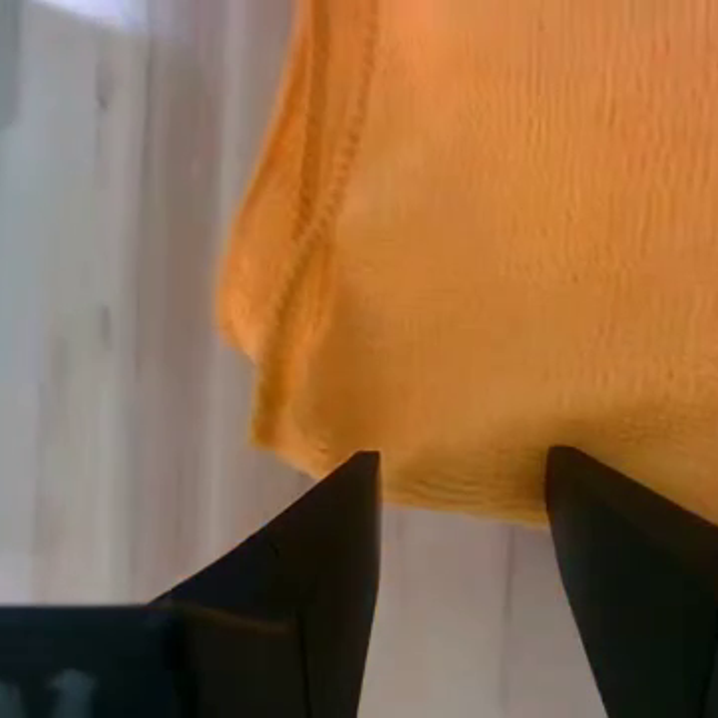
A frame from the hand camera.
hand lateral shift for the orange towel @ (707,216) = right by 46 millimetres
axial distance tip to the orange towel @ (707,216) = 23 millimetres
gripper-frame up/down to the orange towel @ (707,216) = up by 41 millimetres
